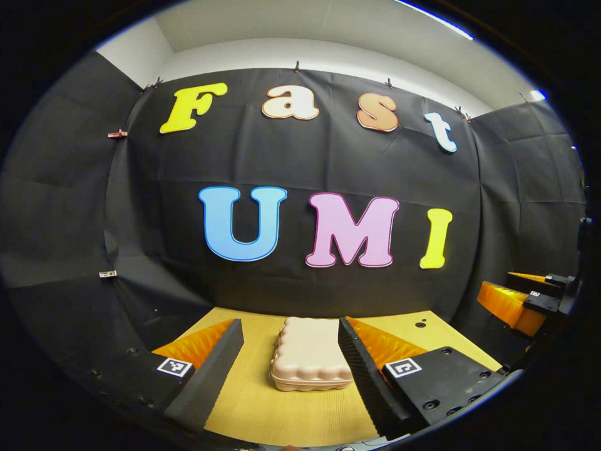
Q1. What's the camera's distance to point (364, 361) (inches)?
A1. 3.1in

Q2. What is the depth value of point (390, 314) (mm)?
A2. 818mm

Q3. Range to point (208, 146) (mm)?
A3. 699mm

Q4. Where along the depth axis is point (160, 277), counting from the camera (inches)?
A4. 28.9in

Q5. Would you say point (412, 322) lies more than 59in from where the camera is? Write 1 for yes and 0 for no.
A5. 0

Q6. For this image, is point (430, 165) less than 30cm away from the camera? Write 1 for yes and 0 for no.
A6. 0

